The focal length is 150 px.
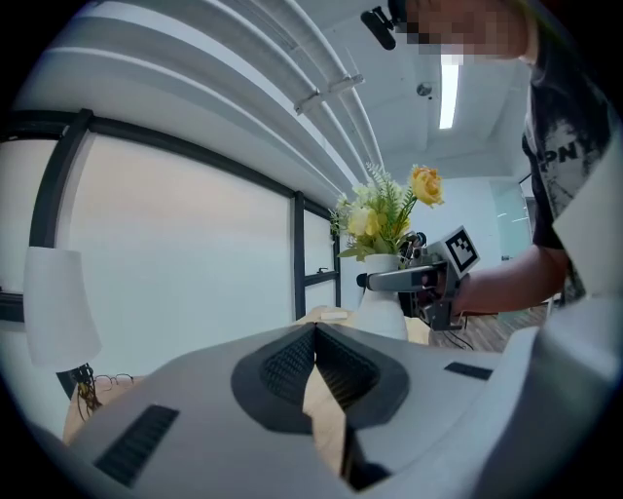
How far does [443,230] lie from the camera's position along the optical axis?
2092 mm

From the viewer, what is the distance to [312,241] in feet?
5.450

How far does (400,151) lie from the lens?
8.108ft

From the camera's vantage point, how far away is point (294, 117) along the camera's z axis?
2.470ft

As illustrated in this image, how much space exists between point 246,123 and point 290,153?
0.356 m

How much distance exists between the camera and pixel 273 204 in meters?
1.222

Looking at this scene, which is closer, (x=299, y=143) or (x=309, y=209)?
(x=299, y=143)

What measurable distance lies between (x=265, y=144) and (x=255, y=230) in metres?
0.598

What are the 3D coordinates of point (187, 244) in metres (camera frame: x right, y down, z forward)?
(-0.694, -0.032, 0.673)

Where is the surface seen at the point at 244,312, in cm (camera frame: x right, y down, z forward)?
(-47.9, 44.4, 94.4)

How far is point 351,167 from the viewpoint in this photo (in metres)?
1.279

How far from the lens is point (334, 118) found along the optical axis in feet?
2.526

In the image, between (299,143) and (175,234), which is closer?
(175,234)

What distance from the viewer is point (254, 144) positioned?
71.7cm

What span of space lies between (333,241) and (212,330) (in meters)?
1.731

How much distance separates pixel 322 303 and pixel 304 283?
1.906ft

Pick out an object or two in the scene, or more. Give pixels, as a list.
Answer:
- vase [382,307]
